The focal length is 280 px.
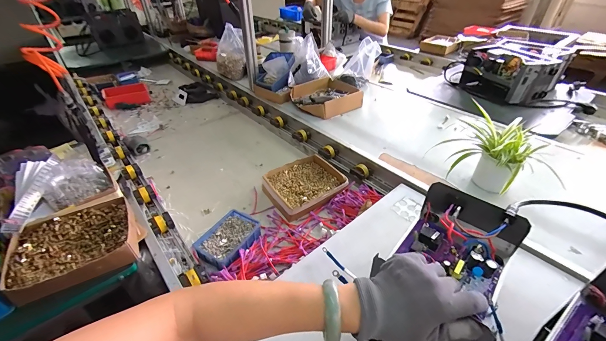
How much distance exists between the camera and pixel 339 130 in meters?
1.080

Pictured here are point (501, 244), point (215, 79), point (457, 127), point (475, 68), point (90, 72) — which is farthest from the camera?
point (90, 72)

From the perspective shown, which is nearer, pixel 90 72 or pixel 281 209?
pixel 281 209

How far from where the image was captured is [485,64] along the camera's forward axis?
4.044 feet

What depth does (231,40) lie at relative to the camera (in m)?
1.505

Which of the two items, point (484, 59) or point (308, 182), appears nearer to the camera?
point (308, 182)

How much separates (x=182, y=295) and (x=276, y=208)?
508 mm

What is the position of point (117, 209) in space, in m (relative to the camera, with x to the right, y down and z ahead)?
(-0.437, 0.092, 0.666)

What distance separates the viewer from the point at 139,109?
1.411 meters

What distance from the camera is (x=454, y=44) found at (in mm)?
1736

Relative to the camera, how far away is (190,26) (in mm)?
2098

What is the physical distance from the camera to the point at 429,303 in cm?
30.2

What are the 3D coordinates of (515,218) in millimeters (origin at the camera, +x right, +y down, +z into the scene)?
(319, 72, 425)

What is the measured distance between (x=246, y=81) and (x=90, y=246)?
1.056m

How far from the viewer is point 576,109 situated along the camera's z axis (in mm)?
1124

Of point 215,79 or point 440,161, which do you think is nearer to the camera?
point 440,161

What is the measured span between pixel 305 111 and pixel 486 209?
32.33 inches

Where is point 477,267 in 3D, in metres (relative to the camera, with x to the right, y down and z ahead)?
(0.250, 0.140, 0.407)

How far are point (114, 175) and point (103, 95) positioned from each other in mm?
916

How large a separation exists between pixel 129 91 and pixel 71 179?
923mm

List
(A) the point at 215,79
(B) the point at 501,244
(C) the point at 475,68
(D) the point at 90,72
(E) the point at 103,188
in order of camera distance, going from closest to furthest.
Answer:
(B) the point at 501,244 → (E) the point at 103,188 → (C) the point at 475,68 → (A) the point at 215,79 → (D) the point at 90,72

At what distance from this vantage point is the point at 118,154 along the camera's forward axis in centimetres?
101.0

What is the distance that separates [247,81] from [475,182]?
1117mm
